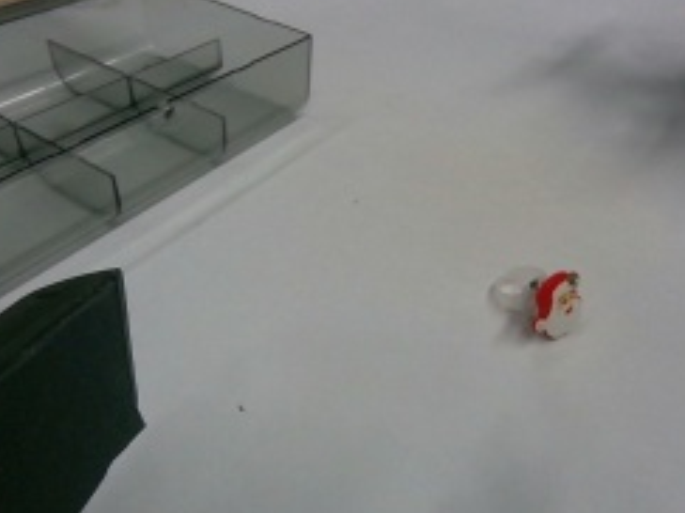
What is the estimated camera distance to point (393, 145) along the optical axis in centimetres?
31.1

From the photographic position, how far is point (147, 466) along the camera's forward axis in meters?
0.175

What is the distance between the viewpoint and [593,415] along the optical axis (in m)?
0.195

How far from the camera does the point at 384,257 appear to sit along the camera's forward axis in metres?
0.247

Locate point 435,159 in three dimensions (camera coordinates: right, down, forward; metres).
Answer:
(0.047, -0.048, 0.304)

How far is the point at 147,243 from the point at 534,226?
16.3 centimetres

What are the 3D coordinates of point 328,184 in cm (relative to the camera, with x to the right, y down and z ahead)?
(-0.6, -3.3, 28.2)

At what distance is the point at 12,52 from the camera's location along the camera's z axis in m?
0.308

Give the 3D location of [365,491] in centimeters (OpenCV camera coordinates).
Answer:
(0.7, 6.7, 17.3)

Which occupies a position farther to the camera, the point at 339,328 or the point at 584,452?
the point at 339,328

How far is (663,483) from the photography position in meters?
0.178

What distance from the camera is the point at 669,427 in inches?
7.60

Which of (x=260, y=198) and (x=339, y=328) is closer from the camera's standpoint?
(x=339, y=328)

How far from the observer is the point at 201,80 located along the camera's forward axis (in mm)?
333

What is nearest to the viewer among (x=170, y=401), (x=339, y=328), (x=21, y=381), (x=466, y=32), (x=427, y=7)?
(x=21, y=381)

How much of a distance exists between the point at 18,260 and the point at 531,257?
0.195m

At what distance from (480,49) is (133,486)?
1.130ft

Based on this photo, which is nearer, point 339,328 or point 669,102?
point 339,328

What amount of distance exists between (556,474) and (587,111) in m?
0.242

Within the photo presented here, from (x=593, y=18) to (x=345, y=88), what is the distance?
9.34 inches

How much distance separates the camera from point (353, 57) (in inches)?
15.12

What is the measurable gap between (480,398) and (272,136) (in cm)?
17.4

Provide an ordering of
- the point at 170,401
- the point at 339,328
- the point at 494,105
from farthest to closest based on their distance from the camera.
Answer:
1. the point at 494,105
2. the point at 339,328
3. the point at 170,401
